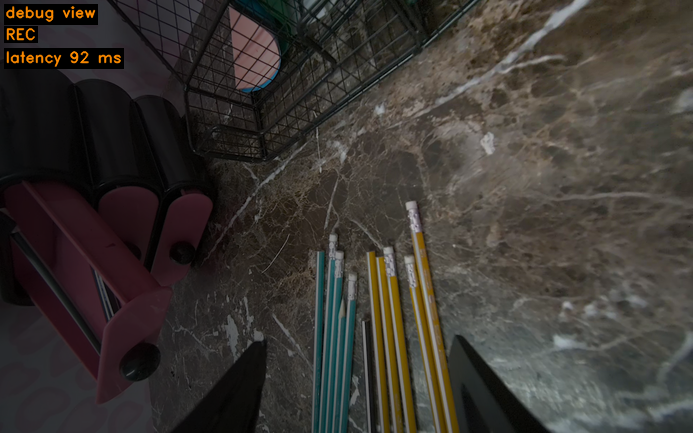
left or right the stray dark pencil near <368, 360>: right
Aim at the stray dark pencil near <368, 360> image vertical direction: down
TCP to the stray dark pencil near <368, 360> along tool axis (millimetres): 60
